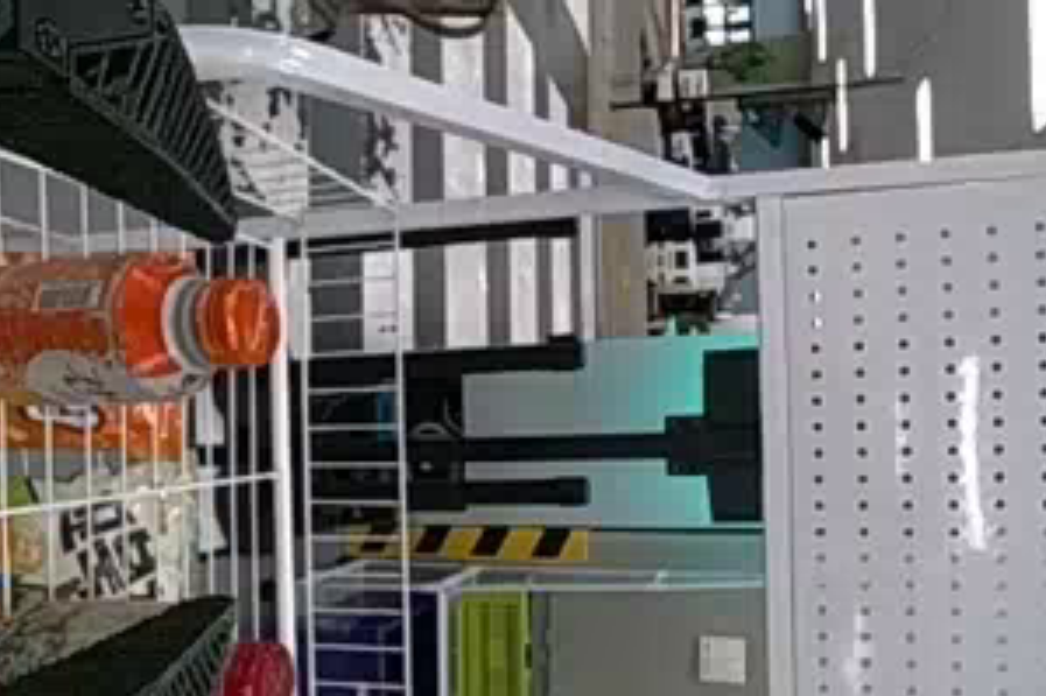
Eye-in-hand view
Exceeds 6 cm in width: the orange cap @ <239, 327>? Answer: No
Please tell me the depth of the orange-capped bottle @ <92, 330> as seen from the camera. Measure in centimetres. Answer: Approx. 29.9 cm
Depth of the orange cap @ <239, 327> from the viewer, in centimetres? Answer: Approx. 30.8 cm
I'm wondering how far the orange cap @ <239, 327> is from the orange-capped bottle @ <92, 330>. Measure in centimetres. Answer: Approx. 5.6 cm
